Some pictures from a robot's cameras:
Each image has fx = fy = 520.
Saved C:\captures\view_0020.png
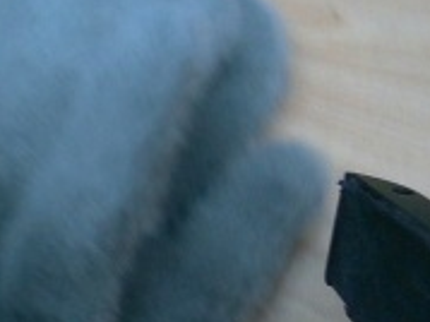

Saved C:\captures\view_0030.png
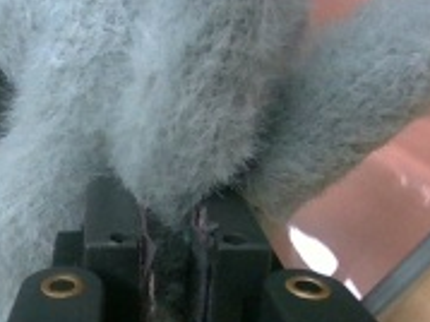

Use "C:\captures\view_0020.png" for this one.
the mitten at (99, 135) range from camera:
4.5 inches
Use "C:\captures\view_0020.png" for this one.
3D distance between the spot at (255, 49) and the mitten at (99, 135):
3.3 inches
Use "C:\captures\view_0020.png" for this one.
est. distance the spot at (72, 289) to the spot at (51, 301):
0.2 inches
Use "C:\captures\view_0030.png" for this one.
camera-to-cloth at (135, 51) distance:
3.5 inches
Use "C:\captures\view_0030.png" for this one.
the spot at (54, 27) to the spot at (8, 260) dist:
1.8 inches
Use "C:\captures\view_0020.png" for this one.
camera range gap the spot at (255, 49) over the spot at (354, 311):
3.2 inches
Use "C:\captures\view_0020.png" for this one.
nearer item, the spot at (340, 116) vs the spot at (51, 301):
the spot at (51, 301)
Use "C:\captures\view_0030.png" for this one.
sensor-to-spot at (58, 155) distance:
3.6 inches
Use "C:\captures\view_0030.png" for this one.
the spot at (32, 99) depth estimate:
3.6 inches
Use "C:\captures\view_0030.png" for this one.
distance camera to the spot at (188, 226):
3.6 inches
